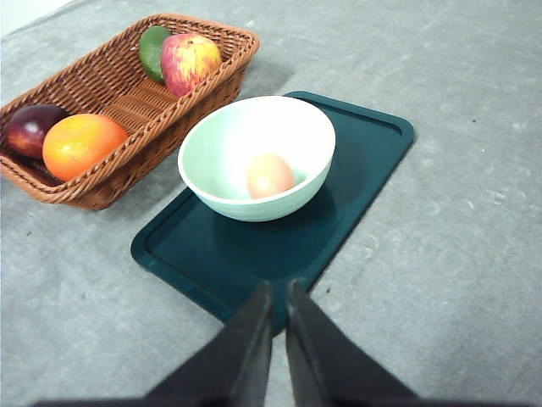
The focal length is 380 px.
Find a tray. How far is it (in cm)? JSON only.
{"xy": [373, 136], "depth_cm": 39.2}
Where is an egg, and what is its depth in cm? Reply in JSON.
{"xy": [269, 175], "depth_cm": 33.5}
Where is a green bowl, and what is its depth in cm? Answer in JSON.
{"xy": [301, 127], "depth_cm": 35.7}
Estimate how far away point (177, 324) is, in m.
0.295
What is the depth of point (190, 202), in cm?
37.0
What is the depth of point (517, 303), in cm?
26.9
